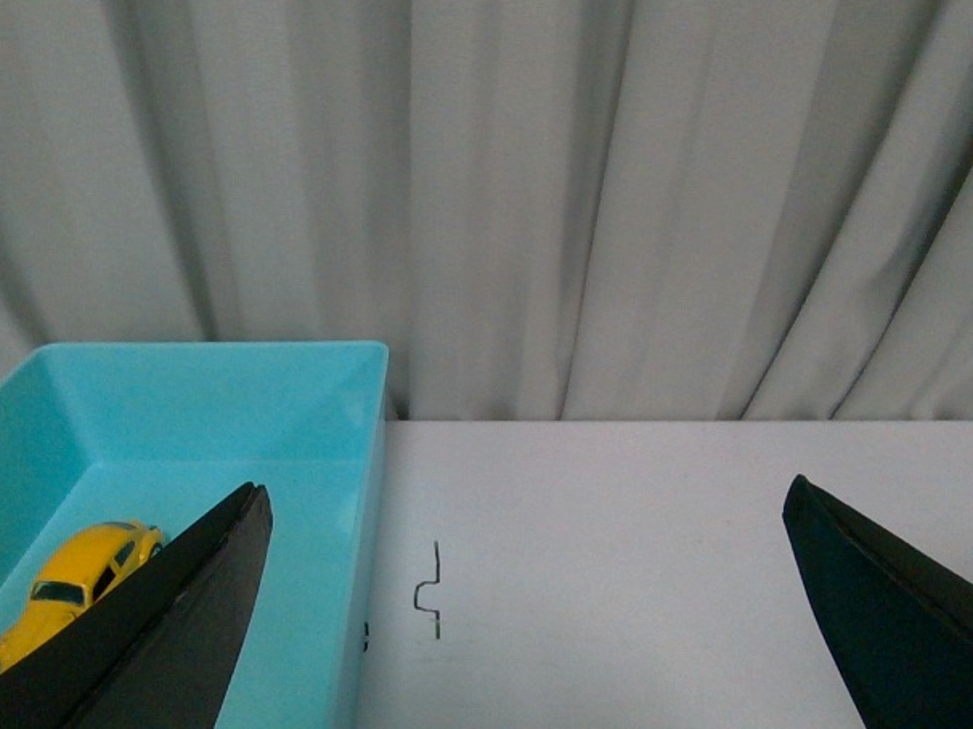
Input: Tell me how much farther the gripper must advance to line up with the yellow beetle toy. Give it in cm. Leave out the unit.
Output: 16.2
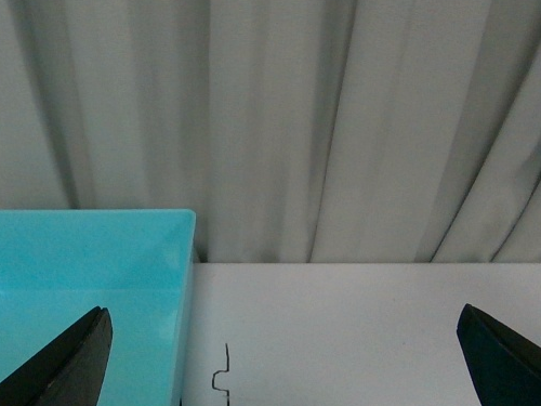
Input: Tell me how much farther the gripper must advance to line up with the turquoise bin located at (24, 267). Give it in cm. Leave out the unit.
Output: 30.5
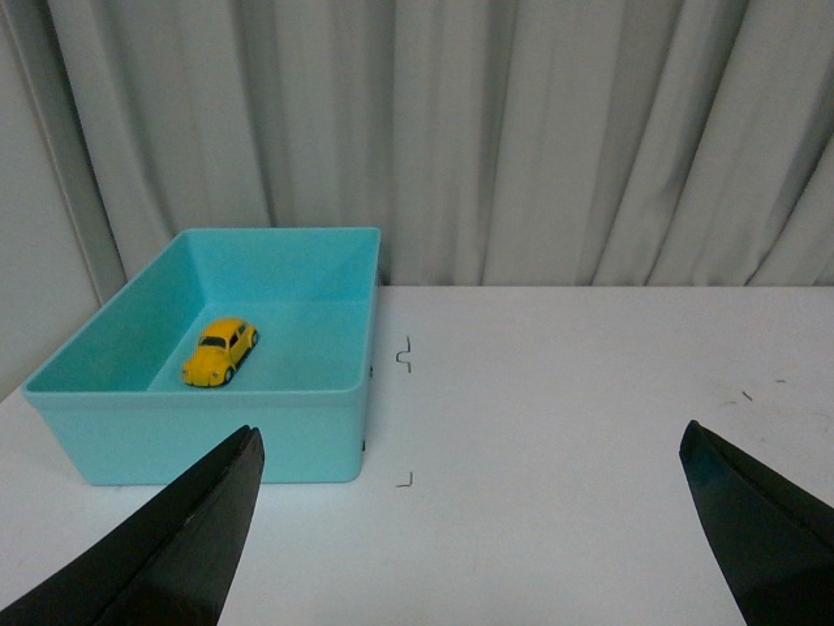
Input: Tell me how much farther the gripper must advance to line up with the glossy yellow beetle toy located at (218, 352). Give it in cm. Leave out the unit.
Output: 33.9
